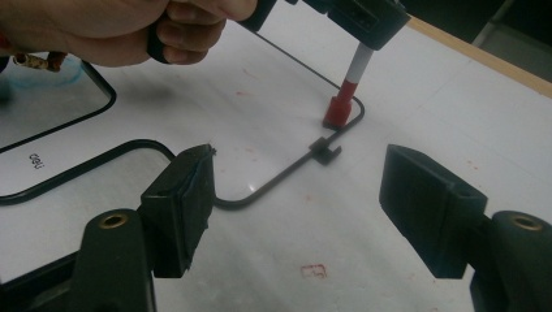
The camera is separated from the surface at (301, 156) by twenty centimetres.
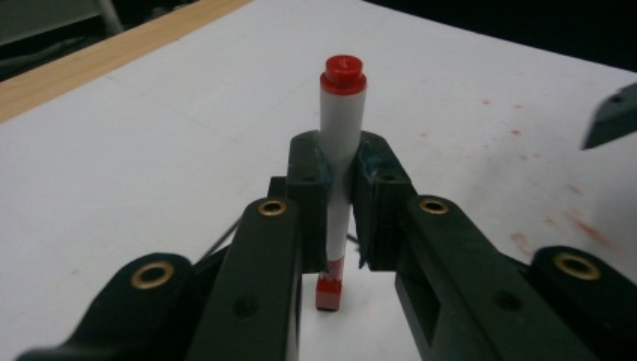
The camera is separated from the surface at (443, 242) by seven centimetres.
